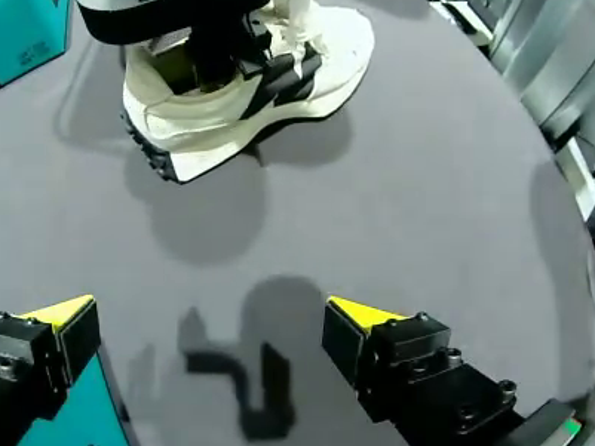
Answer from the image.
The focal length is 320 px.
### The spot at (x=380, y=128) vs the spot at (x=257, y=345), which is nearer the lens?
the spot at (x=257, y=345)

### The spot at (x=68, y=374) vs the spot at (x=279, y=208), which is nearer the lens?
the spot at (x=68, y=374)

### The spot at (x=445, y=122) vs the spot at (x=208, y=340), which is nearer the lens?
the spot at (x=208, y=340)

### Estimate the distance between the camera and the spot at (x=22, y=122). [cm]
roughly 26.8 cm

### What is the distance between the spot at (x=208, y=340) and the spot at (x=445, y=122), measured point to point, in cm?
roughly 34.2 cm

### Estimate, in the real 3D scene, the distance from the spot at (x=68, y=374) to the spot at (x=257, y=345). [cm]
roughly 18.2 cm

